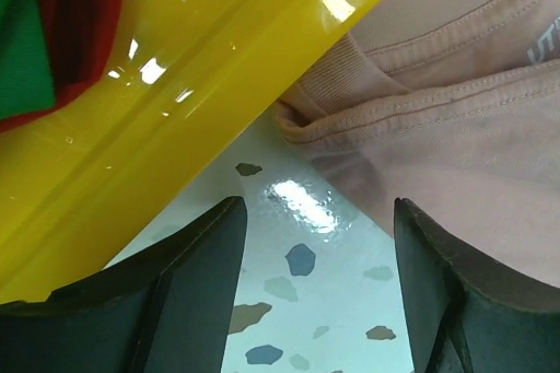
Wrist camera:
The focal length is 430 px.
Input: How much do the fingers need to go left or right to get in line with the pink fabric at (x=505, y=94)? Answer in a sentence.
Output: In the left-right direction, the pink fabric is displaced from the claw by 0.063 meters right.
Input: Determine the axial distance between the fingertips and the pink fabric. Answer in a sentence.
Output: Looking down the gripper's axis, the fingertips are behind the pink fabric by 0.025 meters.
